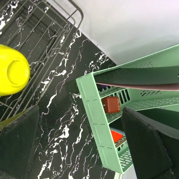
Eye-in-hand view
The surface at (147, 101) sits 57.5 cm from the camera.
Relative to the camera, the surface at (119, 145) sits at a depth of 46.0 cm.
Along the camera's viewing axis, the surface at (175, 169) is 6.9 cm out.
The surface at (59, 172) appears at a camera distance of 41.8 cm.
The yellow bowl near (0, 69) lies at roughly 26.6 cm from the camera.
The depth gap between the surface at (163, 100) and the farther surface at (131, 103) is 9.4 cm.
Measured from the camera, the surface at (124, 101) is 62.8 cm away.
